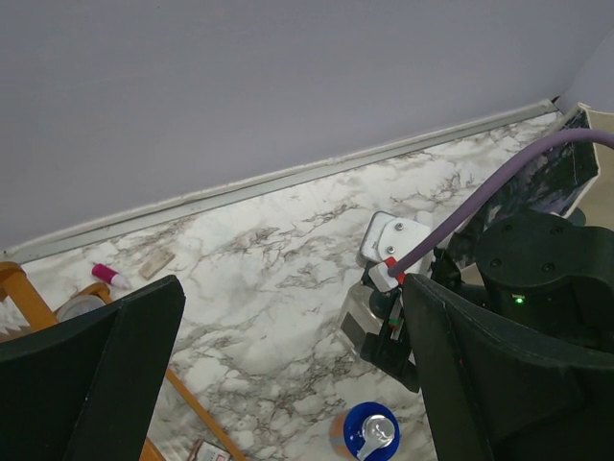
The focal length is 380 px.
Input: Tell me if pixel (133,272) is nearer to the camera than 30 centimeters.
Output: Nope
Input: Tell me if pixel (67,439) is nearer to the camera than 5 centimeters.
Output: Nope
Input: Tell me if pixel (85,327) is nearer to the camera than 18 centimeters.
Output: Yep
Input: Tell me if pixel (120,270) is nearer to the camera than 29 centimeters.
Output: Nope
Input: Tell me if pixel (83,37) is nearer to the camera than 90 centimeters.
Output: Yep
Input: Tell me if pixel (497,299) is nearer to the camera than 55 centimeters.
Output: Yep
